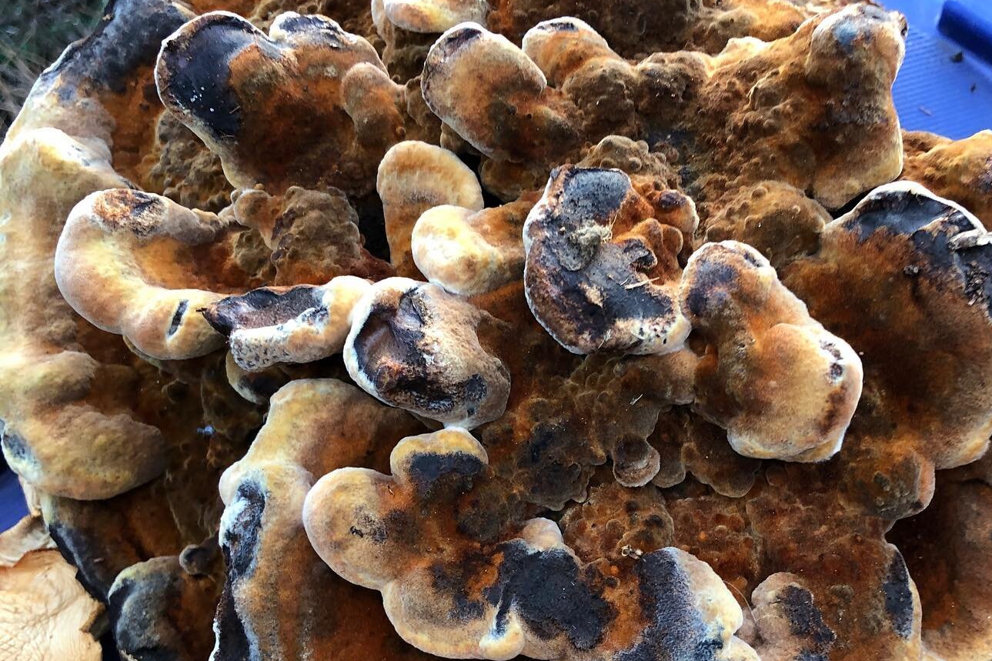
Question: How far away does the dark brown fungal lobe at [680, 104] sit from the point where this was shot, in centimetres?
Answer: 35.1cm

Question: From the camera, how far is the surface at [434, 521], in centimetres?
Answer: 32.3cm

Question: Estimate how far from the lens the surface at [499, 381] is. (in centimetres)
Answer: 32.3cm

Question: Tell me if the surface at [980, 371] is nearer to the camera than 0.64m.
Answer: Yes

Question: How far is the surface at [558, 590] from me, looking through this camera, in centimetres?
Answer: 32.0cm

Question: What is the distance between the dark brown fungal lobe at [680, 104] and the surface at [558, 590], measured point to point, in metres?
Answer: 0.133m

